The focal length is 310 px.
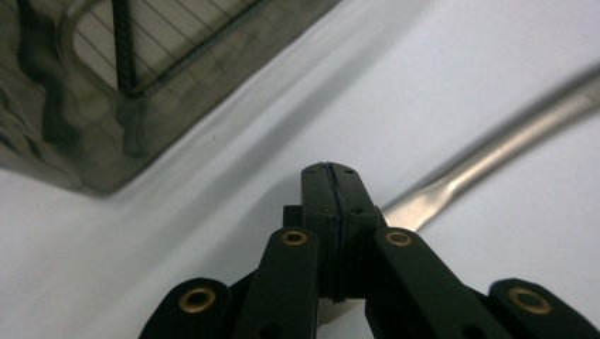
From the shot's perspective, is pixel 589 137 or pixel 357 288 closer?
pixel 357 288

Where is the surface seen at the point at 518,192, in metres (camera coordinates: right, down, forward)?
(0.081, 0.009, 0.113)

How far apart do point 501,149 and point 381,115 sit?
4.8 centimetres

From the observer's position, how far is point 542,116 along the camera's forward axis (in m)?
0.121

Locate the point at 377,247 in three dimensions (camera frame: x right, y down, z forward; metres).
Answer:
(0.017, 0.017, 0.068)

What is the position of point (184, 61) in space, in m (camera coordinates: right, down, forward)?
(-0.036, -0.034, 0.097)

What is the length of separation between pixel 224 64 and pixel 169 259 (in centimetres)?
7.4

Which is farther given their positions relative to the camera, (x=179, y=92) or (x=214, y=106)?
(x=214, y=106)

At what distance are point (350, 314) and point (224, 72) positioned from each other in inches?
3.65

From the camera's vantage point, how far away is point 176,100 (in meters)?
0.105

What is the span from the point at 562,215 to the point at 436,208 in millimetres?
45

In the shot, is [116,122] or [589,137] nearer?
[116,122]

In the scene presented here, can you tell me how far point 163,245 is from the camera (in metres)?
0.113

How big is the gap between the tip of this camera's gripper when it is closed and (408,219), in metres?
0.032

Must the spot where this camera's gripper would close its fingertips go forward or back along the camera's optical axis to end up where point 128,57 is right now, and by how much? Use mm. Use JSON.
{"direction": "forward", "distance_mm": 20}

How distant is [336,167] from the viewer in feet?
0.318

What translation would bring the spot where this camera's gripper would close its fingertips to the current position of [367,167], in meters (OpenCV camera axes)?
(0.016, -0.008, 0.005)

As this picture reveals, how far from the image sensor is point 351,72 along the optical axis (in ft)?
0.428

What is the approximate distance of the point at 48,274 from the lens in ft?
0.367

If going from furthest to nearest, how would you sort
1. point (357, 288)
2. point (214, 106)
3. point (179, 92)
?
1. point (214, 106)
2. point (179, 92)
3. point (357, 288)

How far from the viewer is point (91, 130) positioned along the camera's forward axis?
87mm

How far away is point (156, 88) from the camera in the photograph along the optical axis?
94 millimetres

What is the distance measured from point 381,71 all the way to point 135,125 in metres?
0.097

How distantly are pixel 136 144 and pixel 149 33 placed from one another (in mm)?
63

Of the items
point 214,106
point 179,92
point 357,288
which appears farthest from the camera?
point 214,106

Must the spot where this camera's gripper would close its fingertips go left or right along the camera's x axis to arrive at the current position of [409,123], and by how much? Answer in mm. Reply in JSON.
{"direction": "right", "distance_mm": 34}

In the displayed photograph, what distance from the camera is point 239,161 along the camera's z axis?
0.121m
